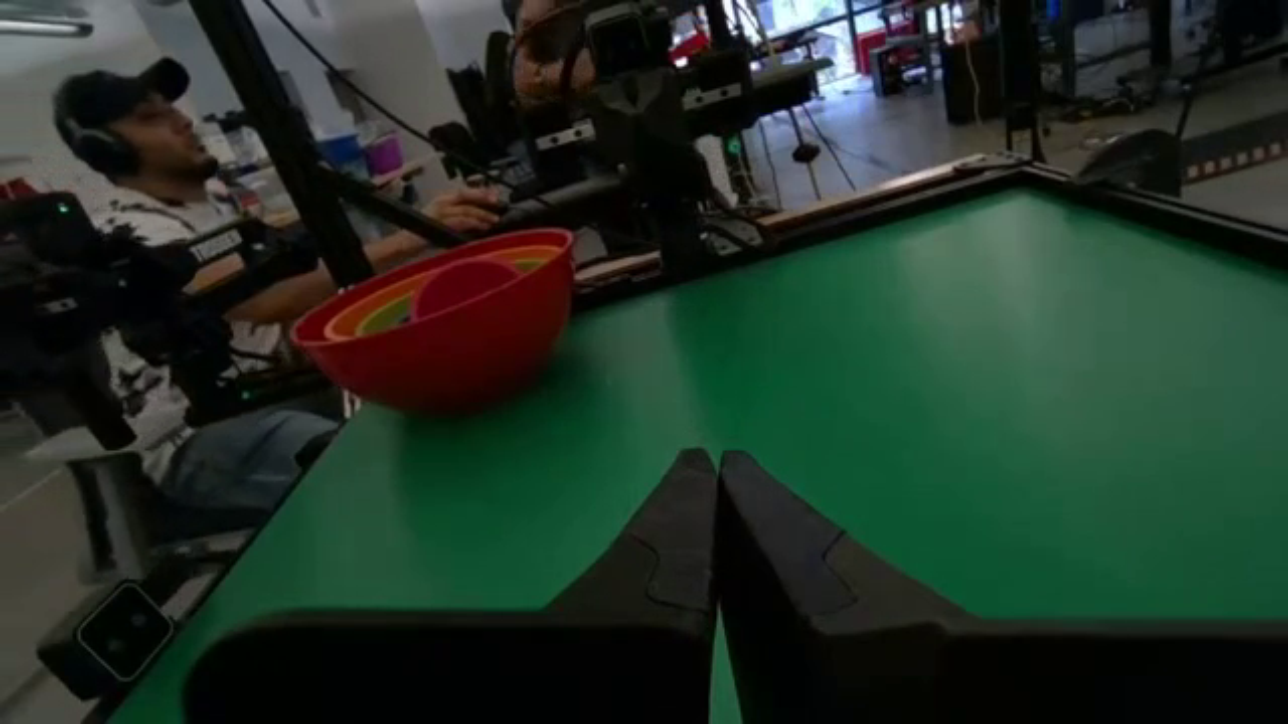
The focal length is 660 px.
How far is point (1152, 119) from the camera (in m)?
3.38
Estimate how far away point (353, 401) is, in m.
0.72
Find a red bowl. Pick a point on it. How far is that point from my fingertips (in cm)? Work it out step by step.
Where the fingertips would meet: pixel (714, 477), depth ≈ 10.9 cm
Red bowl: pixel (449, 363), depth ≈ 50.0 cm
Ahead = object depth - fingertip depth = 50.0 - 10.9 = 39.1 cm
Right of the fingertips ≈ -16.4 cm
Down from the fingertips ≈ -2.0 cm
Distance = sqrt(ahead^2 + right^2 + down^2) = sqrt(39.1^2 + (-16.4)^2 + (-2.0)^2) = 42.4 cm
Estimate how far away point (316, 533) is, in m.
0.46
